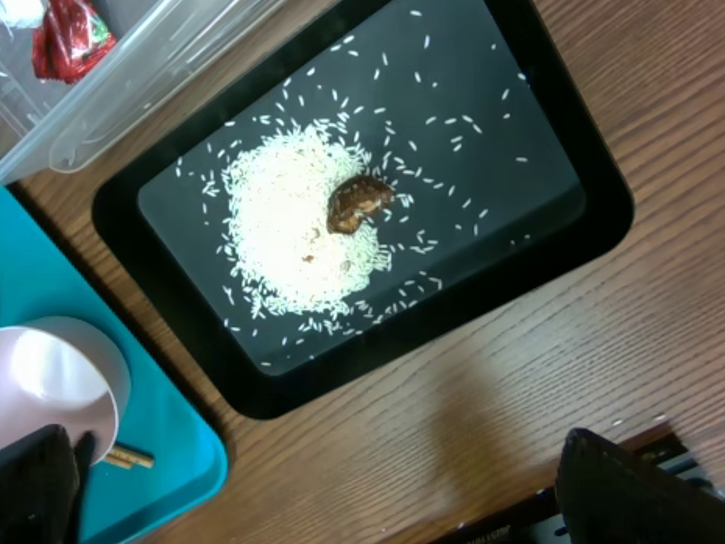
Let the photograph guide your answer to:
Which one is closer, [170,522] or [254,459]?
[254,459]

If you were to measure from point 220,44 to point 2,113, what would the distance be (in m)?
0.158

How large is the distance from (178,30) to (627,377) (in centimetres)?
35.6

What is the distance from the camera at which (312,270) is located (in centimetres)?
33.7

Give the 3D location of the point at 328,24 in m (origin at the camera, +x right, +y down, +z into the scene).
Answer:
(-0.020, -0.141, 0.285)

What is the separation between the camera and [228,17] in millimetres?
283

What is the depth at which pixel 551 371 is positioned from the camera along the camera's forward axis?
1.168ft

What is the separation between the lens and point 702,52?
287 millimetres

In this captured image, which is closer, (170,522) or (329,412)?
(329,412)

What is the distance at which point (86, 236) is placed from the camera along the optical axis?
34.3cm

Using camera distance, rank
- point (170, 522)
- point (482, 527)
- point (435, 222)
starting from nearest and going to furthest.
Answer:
point (435, 222) → point (482, 527) → point (170, 522)

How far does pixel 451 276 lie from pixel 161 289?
0.193m

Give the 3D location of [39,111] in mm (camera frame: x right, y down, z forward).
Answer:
(-209, -104, 307)

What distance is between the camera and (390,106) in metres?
0.301

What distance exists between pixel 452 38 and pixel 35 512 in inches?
11.39

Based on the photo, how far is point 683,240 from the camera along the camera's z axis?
321mm

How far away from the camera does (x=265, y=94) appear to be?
0.991ft

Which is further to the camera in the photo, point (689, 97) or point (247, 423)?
point (247, 423)

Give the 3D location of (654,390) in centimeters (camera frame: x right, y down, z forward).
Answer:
(19.3, 7.9, 35.7)

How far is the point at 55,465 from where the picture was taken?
0.278 ft

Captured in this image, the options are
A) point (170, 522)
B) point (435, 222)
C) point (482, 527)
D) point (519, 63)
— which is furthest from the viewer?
point (170, 522)

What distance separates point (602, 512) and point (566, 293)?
26.8 centimetres

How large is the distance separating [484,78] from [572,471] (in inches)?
9.80
